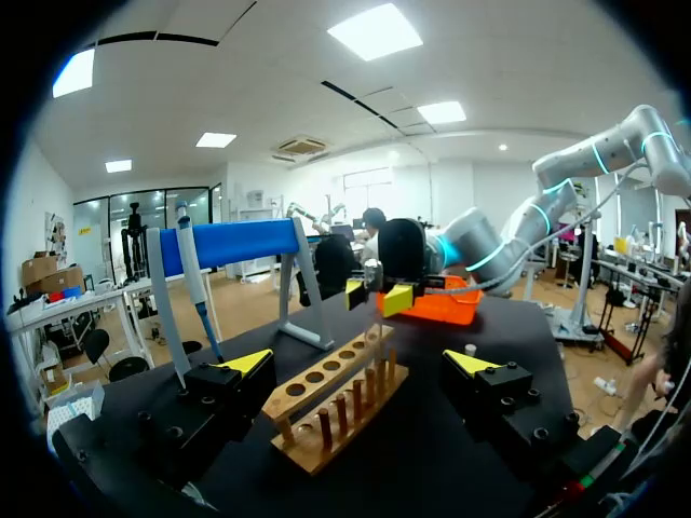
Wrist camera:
Estimate depth: the surface at (495, 165). [metres] A rough figure will do.
It's roughly 4.1 m from the lens.
What's the z-distance of the surface at (241, 127) from the camera? [metres] A rough figure will do.
The depth is 2.6 m.
What's the depth to the surface at (189, 162)? [metres] A rough figure will do.
Looks like 3.4 m.
Say which is more distant from the camera: the surface at (252, 160) or the surface at (332, 185).
Looks like the surface at (332, 185).
